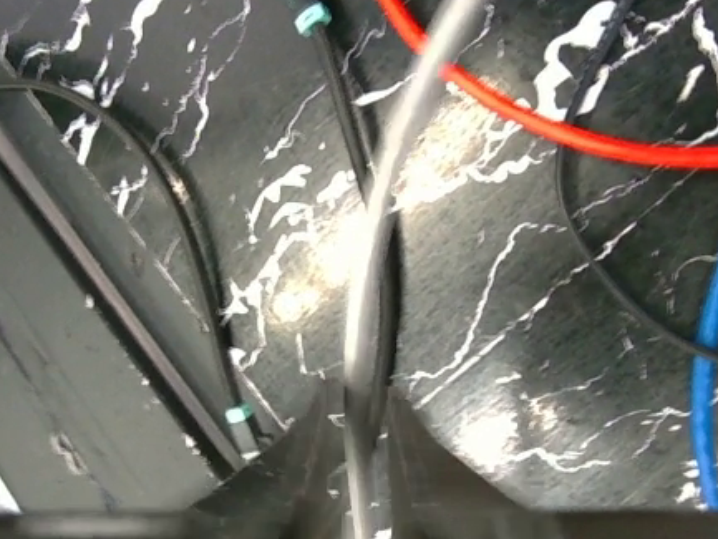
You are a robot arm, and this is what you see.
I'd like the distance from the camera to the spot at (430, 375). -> about 24.8 centimetres
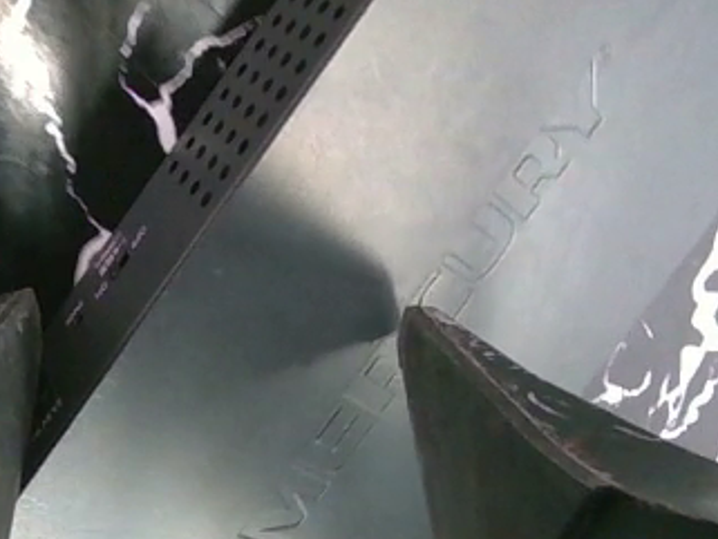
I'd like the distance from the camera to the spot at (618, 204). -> about 17.1 centimetres
